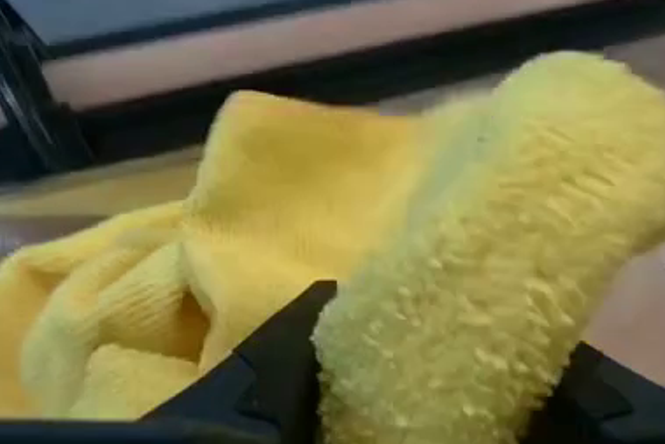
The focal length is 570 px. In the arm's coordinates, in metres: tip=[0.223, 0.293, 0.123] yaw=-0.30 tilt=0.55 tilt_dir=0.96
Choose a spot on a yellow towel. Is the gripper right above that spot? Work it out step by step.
Yellow towel: at (490, 243)
Going straight down, the gripper lands at: (322, 311)
Error right in the image ~ -0.001 m
Error up in the image ~ 0.008 m
Image right, in the arm's axes = (cos(yaw), sin(yaw)) = (cos(-0.30), sin(-0.30)) = (0.955, -0.296)
Image up, in the arm's axes = (-sin(yaw), cos(yaw)) = (0.296, 0.955)
Move = error right * image right + error up * image up = -0.001 * (0.955, -0.296) + 0.008 * (0.296, 0.955) = (0.001, 0.008) m
Goal = tip + move = (0.223, 0.293) + (0.001, 0.008) = (0.224, 0.301) m
Distance to move = sqrt(0.001**2 + 0.008**2) = 0.008 m
Lined up (within 0.02 m)? 0.008 < 0.02, so yes
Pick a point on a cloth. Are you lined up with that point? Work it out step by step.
Cloth: at (139, 315)
Going straight down, the gripper lands at: (322, 311)
Error right in the image ~ -0.054 m
Error up in the image ~ -0.001 m
Image right, in the arm's axes = (cos(yaw), sin(yaw)) = (cos(-0.30), sin(-0.30)) = (0.955, -0.296)
Image up, in the arm's axes = (-sin(yaw), cos(yaw)) = (0.296, 0.955)
Move = error right * image right + error up * image up = -0.054 * (0.955, -0.296) + (-0.001) * (0.296, 0.955) = (-0.052, 0.015) m
Goal = tip + move = (0.223, 0.293) + (-0.052, 0.015) = (0.171, 0.308) m
Distance to move = sqrt((-0.052)**2 + 0.015**2) = 0.054 m
Lined up (within 0.02 m)? 0.054 >= 0.02, so no
